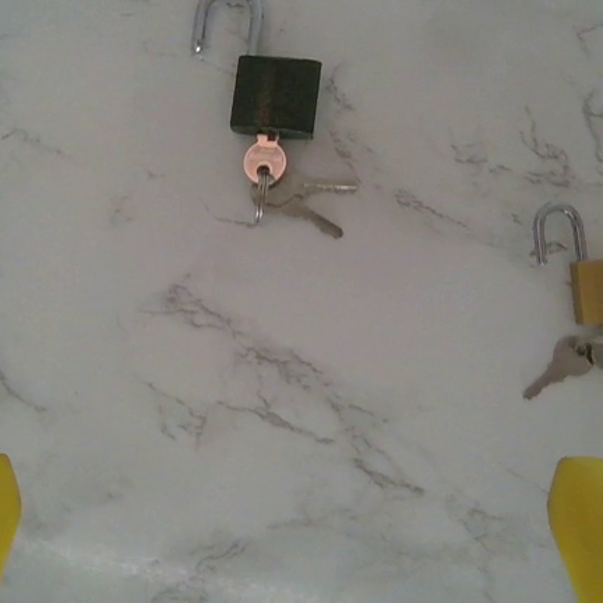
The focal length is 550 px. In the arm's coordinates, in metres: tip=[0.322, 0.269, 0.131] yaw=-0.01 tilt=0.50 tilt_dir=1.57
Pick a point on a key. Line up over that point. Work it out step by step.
Key: pixel (570, 362)
Spot straight below the gripper: (285, 388)
Offset right in the picture: about 0.111 m
Offset up in the picture: about 0.010 m
Picture right, in the arm's axes = (cos(yaw), sin(yaw)) = (cos(-0.01), sin(-0.01)) = (1.000, -0.010)
Picture up, in the arm's axes = (-sin(yaw), cos(yaw)) = (0.010, 1.000)
Move = offset right * picture right + offset up * picture up = 0.111 * (1.000, -0.010) + 0.010 * (0.010, 1.000) = (0.111, 0.009) m
Goal = tip + move = (0.322, 0.269) + (0.111, 0.009) = (0.433, 0.278) m
Distance to move = sqrt(0.111^2 + 0.009^2) = 0.111 m
Lined up before moving (within 0.02 m)? 0.111 >= 0.02, so no
